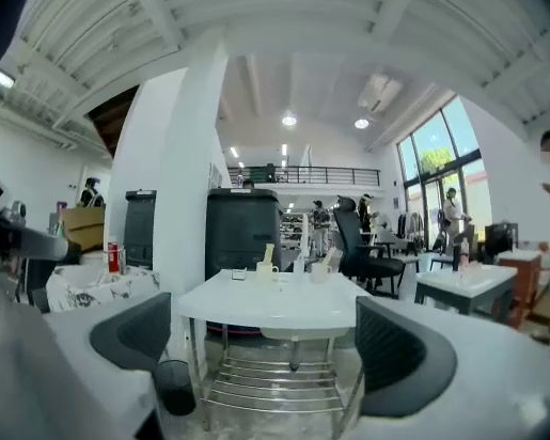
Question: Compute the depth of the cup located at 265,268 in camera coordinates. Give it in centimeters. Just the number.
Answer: 81.3

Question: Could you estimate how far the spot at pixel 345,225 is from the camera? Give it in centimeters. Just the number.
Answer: 155.8

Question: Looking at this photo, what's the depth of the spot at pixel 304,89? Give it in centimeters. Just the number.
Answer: 456.2

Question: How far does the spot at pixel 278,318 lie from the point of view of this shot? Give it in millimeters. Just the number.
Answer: 434

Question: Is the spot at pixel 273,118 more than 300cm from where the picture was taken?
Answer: Yes

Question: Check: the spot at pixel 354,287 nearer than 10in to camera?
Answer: No

